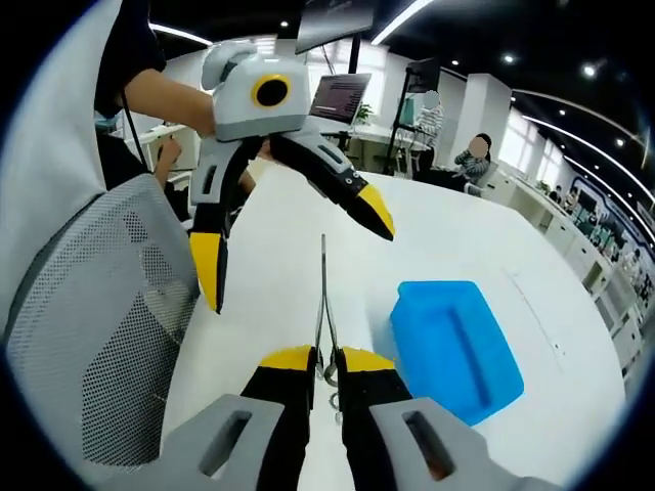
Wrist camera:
* **depth diff the surface at column 490, row 130 - the surface at column 401, row 167 (metres):** 0.56
* **larger camera distance the container seen at column 455, row 343 or the surface at column 246, row 211:** surface at column 246, row 211
* **the surface at column 441, row 86 z-depth (metres):** 3.03
